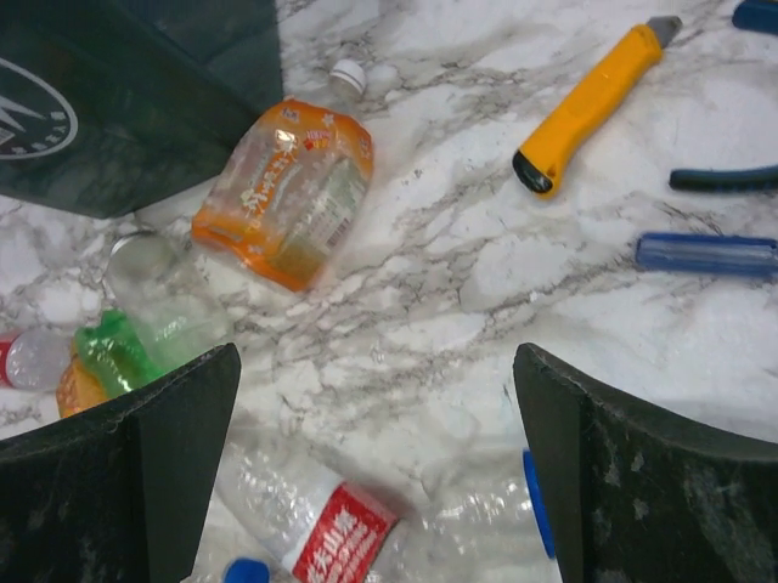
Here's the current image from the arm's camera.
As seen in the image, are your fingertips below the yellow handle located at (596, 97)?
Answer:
Yes.
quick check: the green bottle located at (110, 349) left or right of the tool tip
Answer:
My answer: left.
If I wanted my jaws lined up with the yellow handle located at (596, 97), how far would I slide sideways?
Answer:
About 13.8 cm to the right, I think.
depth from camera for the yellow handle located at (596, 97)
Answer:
Close to 30.5 cm.
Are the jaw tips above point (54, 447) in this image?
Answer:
Yes.
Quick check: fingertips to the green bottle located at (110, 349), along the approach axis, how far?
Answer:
I'd say 14.8 cm.
